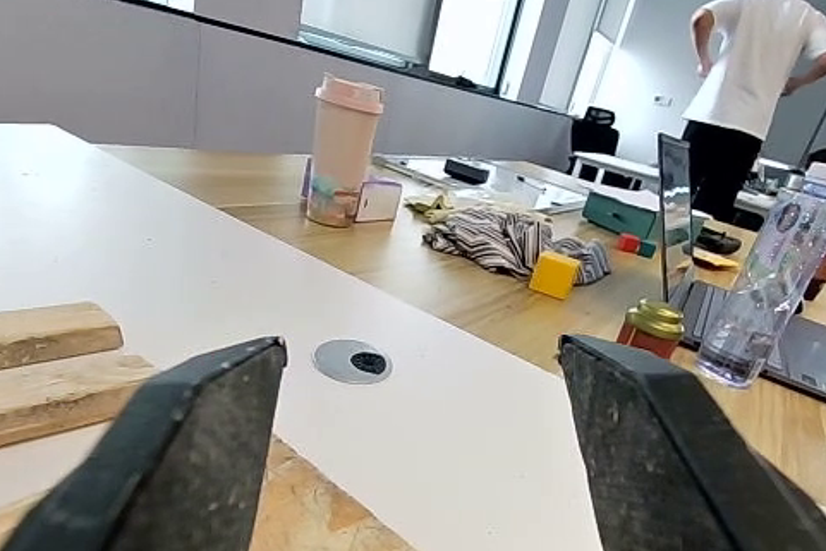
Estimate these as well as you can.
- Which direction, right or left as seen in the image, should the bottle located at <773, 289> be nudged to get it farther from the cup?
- right
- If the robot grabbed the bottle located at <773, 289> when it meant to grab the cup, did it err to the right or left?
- right
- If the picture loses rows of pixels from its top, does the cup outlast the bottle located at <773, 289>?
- no
